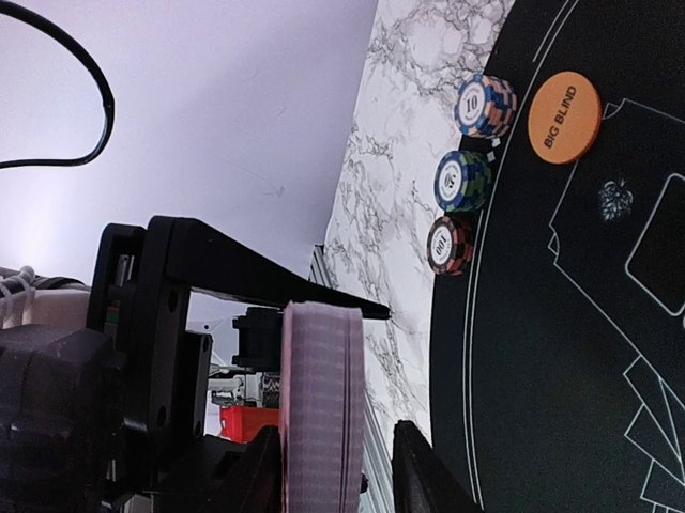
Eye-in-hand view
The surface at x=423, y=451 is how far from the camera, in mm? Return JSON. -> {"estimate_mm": 75}
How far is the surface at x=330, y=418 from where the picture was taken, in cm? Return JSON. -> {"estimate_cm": 7.9}
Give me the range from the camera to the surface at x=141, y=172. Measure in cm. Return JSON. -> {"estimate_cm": 57.8}
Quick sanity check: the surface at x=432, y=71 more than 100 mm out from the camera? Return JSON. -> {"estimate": true}
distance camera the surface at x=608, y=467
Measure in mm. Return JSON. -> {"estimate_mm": 108}
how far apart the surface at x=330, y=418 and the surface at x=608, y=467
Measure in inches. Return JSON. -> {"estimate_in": 5.2}
